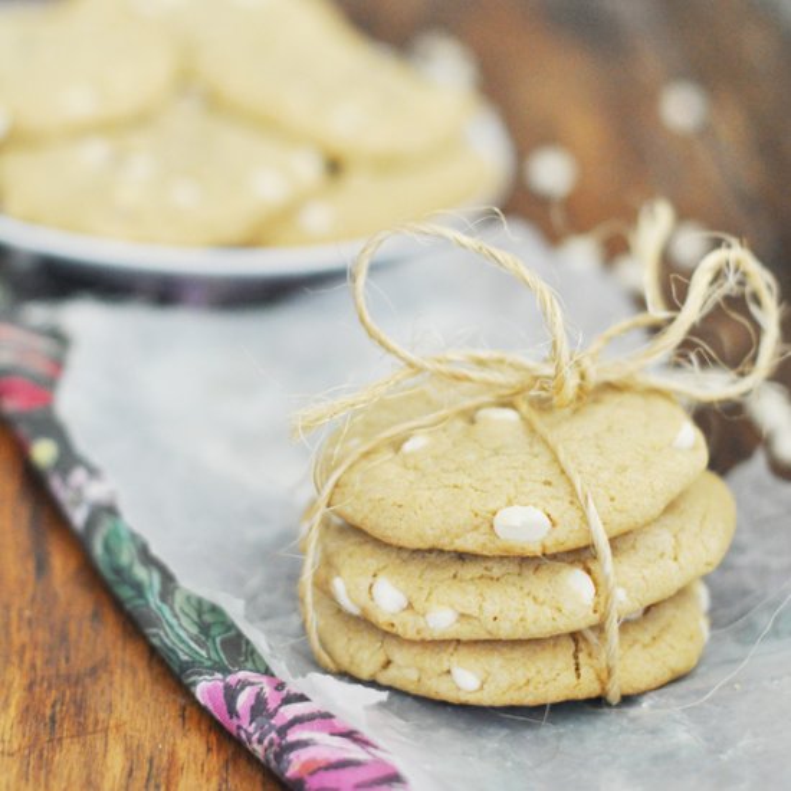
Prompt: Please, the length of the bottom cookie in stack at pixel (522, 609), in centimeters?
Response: 6.8 cm.

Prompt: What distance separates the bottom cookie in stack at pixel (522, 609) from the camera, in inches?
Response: 12.1 in.

